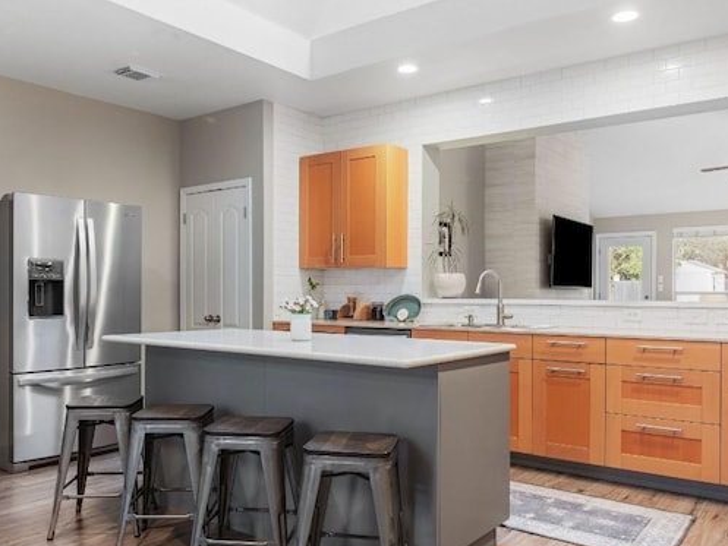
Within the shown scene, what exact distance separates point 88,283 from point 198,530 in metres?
2.53

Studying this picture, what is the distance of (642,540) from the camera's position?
3.00m

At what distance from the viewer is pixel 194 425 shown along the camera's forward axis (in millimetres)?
2829

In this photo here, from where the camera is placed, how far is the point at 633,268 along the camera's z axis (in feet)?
33.9

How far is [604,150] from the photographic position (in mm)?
8941

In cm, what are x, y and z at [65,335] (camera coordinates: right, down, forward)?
(-199, 42, 439)

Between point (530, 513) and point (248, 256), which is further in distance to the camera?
point (248, 256)

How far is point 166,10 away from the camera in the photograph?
3836 mm

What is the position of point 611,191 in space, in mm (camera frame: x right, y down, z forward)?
(3680, -1217, 9870)

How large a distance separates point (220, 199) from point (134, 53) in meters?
1.58

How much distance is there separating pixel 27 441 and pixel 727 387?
4.13m

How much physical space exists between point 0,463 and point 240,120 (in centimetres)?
310

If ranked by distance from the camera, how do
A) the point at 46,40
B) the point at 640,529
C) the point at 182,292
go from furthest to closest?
the point at 182,292, the point at 46,40, the point at 640,529

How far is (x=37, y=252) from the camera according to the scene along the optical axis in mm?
4270

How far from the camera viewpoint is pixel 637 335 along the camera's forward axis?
3779 millimetres

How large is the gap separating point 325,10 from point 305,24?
6.6 inches

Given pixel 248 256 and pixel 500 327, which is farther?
pixel 248 256

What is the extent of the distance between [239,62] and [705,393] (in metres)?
3.50

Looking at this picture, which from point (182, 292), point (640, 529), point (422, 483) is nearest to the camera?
point (422, 483)

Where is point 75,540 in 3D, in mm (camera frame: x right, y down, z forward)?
(-1327, 1233, 3008)

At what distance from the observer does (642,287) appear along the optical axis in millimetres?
10192

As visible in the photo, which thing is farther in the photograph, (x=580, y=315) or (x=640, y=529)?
(x=580, y=315)

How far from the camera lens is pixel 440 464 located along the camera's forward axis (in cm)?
248
